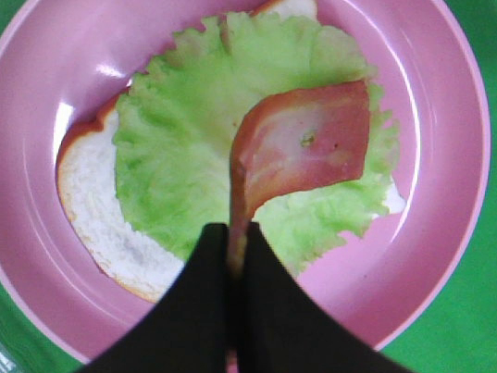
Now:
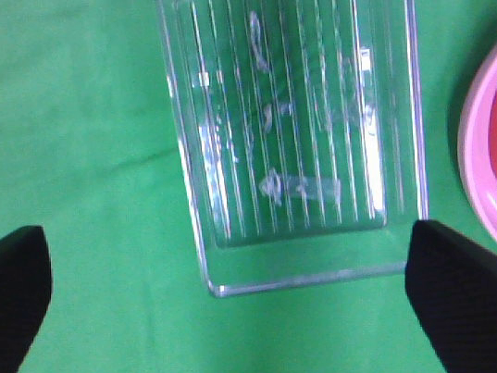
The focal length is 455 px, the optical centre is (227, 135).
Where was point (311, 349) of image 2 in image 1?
out of view
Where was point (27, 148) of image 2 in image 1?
out of view
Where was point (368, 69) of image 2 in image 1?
out of view
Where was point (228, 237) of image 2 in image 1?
out of view
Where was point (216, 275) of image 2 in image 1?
out of view
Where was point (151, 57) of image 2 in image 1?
out of view
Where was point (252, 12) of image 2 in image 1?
out of view
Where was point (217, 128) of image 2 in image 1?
out of view
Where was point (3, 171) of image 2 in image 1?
out of view
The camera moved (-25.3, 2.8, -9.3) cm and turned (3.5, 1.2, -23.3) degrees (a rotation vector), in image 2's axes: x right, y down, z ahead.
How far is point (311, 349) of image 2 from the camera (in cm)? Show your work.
In image 1: out of view, so can't triangulate
Depth ≈ 33.4 cm
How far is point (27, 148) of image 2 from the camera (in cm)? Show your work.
In image 1: out of view, so can't triangulate
Depth ≈ 30.0 cm
